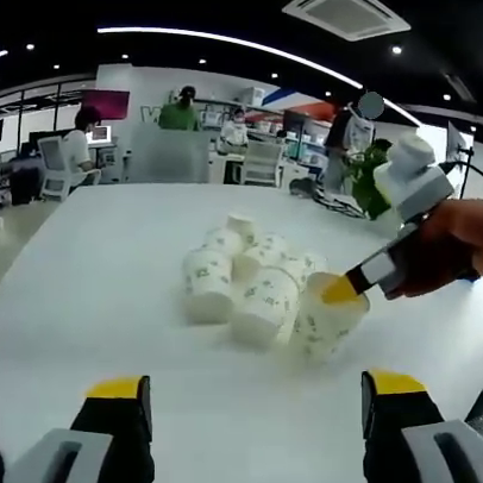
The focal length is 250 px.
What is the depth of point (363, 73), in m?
3.305
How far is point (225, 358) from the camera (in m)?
0.263
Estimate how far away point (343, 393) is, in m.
0.234
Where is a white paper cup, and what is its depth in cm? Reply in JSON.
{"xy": [268, 307], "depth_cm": 27.5}
